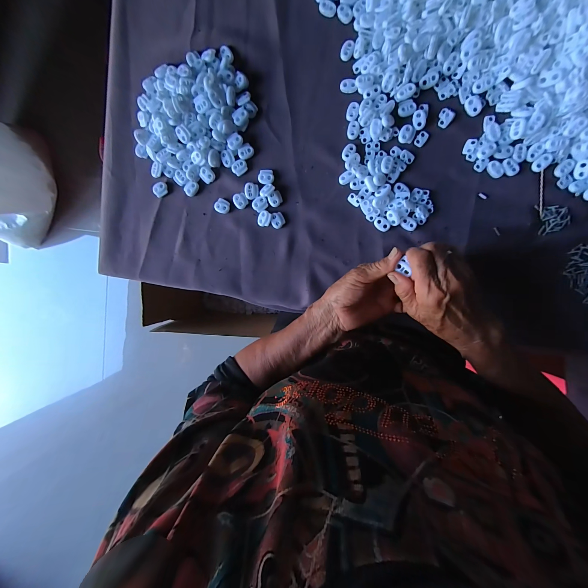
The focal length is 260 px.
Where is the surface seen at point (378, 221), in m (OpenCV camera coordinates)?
(0.113, -0.097, 0.343)

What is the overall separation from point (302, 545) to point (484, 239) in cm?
37.3

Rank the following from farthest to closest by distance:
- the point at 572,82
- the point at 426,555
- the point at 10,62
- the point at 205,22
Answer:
the point at 10,62, the point at 205,22, the point at 572,82, the point at 426,555

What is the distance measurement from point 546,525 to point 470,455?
47 millimetres

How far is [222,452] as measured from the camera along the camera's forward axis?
0.674ft

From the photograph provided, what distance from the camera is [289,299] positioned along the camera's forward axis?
1.235 ft

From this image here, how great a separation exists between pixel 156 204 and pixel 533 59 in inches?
19.84

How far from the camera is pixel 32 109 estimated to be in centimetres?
93.0

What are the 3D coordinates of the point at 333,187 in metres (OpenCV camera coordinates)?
(0.054, -0.144, 0.349)

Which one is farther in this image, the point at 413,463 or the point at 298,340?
the point at 298,340

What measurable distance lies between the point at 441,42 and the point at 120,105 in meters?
0.43

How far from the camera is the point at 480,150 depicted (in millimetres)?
320

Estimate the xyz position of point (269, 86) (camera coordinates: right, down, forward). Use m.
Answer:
(-0.033, -0.280, 0.347)

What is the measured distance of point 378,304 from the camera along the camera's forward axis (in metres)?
0.33

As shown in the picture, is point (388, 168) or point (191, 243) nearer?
point (388, 168)

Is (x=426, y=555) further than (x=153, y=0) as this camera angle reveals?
No

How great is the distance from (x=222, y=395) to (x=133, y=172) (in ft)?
1.14

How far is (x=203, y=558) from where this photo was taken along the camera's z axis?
0.472 feet

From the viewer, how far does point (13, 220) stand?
0.87 meters

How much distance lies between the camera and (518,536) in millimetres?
150

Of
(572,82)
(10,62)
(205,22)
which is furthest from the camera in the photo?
(10,62)

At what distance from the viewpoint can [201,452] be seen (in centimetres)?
22.1

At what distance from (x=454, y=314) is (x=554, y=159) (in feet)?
0.79
